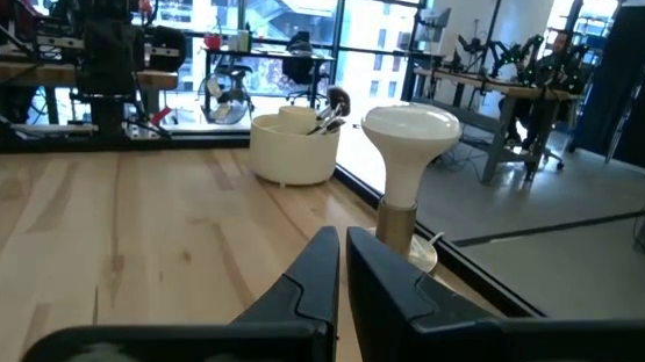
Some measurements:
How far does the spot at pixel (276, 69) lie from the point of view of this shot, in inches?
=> 177.5
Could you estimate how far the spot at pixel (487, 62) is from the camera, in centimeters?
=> 373.1
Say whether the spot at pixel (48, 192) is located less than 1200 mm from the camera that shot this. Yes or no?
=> Yes
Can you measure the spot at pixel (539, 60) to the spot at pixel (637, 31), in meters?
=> 1.556
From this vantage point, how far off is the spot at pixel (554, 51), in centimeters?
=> 326.8
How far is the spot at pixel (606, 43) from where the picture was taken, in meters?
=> 4.109
